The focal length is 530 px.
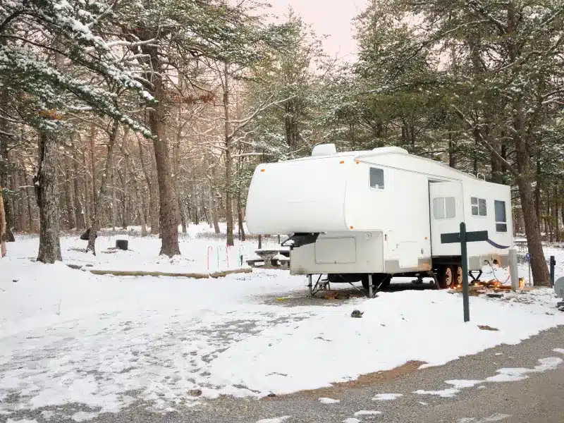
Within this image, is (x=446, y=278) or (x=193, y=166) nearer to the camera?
(x=446, y=278)

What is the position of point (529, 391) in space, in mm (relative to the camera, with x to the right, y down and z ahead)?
(2380, 1735, 5129)

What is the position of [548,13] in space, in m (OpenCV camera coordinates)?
(5.45, -4.04, 10.88)

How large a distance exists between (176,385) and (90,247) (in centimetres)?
1529

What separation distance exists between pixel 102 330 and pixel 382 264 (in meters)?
5.71

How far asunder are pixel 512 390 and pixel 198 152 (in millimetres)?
35938

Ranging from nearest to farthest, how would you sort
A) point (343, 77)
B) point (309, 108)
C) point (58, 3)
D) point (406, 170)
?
point (58, 3), point (406, 170), point (343, 77), point (309, 108)

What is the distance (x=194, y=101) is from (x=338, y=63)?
1138 centimetres

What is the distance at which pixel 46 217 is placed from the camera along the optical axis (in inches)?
543

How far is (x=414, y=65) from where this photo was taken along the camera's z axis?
14.6 metres

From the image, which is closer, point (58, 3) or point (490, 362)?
point (490, 362)

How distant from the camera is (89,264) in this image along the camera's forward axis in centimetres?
1551

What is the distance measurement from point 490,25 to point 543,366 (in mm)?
11277

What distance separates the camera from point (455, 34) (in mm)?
13492

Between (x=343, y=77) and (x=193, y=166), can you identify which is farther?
(x=193, y=166)

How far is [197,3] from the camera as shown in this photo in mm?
15641

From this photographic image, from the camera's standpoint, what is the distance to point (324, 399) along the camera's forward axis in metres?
5.16

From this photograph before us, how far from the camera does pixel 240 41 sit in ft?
48.0

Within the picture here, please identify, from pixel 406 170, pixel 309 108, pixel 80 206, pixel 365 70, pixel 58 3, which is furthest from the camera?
pixel 80 206

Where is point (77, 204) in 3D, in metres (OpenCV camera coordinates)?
(-15.94, -0.52, 41.59)

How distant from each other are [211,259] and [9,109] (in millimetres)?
9167

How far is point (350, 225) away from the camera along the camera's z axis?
10.6 meters

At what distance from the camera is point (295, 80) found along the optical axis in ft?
92.7
